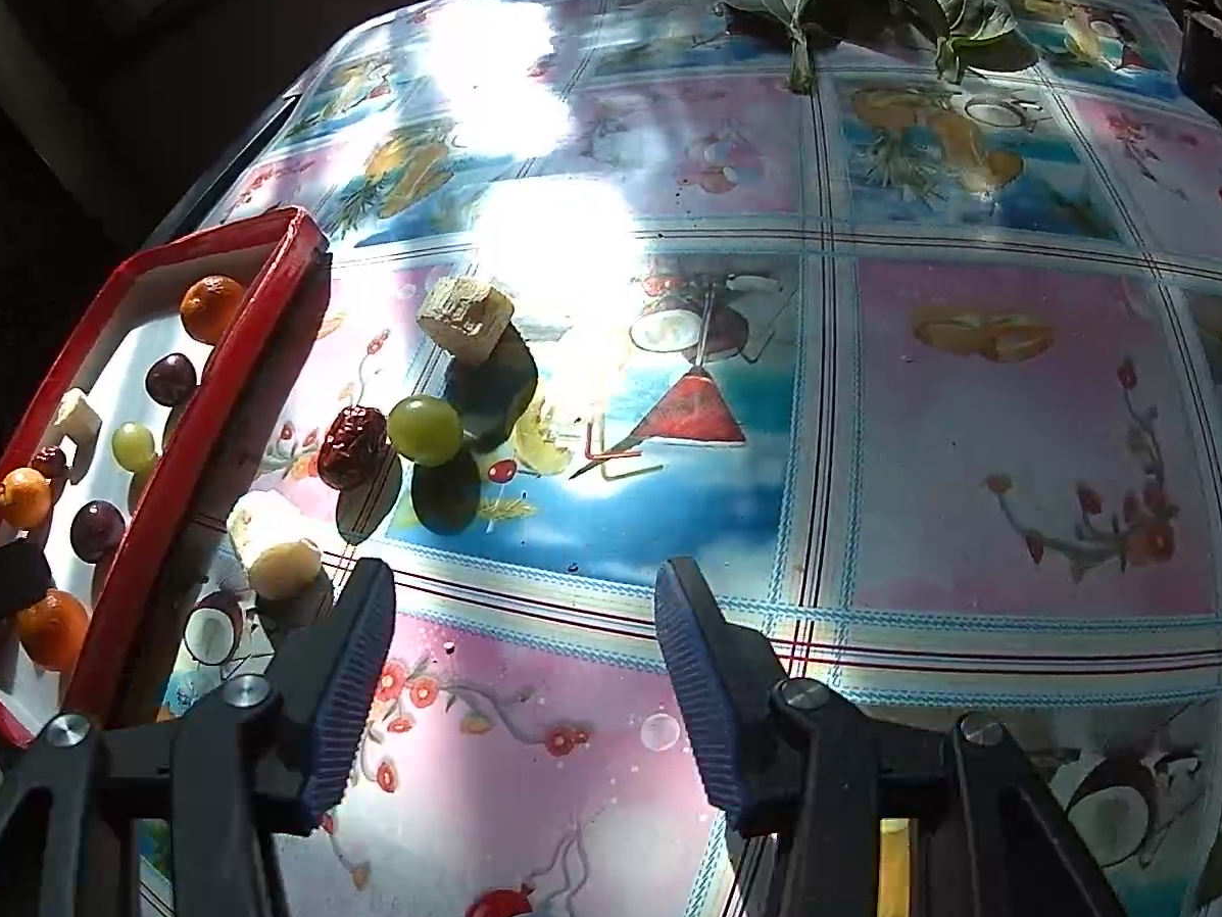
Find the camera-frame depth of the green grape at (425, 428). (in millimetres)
198 millimetres
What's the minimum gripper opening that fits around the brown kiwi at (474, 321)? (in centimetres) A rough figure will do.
3 centimetres
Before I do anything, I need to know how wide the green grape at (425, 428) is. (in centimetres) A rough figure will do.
2 centimetres
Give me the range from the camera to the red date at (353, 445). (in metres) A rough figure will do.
0.21 metres
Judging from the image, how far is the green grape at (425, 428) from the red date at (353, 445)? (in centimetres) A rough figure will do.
3 centimetres
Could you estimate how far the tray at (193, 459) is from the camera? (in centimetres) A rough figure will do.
24 centimetres
